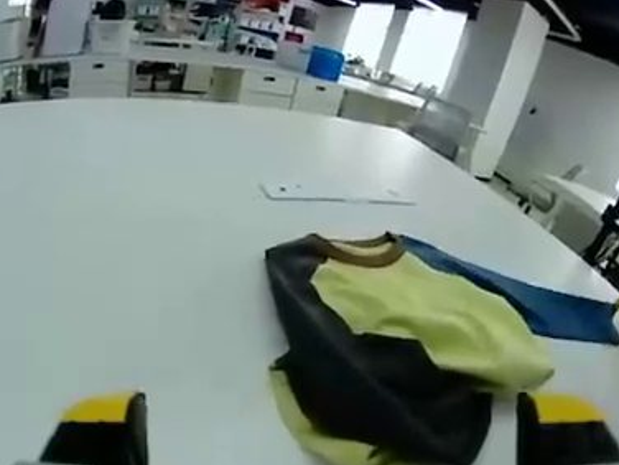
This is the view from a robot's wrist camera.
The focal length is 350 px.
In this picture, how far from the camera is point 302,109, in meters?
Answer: Approx. 2.462 m.
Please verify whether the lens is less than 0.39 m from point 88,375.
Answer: Yes.
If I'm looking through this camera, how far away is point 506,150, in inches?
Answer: Approx. 175.6 in.
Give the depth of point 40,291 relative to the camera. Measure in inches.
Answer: Approx. 9.6 in.
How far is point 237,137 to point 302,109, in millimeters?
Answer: Approx. 1878 mm.
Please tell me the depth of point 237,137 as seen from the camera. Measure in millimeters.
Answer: Approx. 722 mm.
